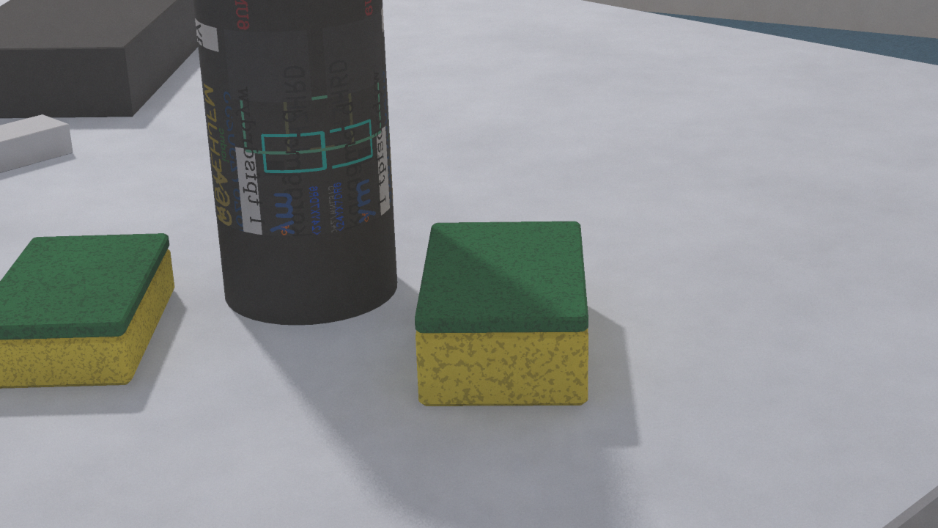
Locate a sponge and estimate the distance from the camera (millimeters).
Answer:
(503, 315), 502 millimeters

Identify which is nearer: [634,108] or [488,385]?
[488,385]

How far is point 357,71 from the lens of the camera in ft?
1.823

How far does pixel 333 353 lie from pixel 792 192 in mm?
276

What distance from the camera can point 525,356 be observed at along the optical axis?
505mm

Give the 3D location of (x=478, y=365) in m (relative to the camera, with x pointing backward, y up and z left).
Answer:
(-0.507, -0.037, -0.004)

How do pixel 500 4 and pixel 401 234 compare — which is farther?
pixel 500 4

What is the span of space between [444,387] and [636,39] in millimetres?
559

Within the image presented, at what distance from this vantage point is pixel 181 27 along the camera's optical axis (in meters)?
0.982

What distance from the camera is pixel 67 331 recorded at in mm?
529

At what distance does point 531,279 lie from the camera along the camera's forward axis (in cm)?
53.1

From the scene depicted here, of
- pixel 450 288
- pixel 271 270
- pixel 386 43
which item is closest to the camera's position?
pixel 450 288

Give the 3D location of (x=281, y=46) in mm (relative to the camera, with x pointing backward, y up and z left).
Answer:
(-539, 83, 72)

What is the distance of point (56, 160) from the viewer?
79.5cm

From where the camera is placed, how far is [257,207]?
56.7 centimetres

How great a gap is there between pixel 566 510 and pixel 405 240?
0.243 meters

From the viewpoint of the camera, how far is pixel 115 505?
461 millimetres

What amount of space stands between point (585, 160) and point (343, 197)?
0.233m
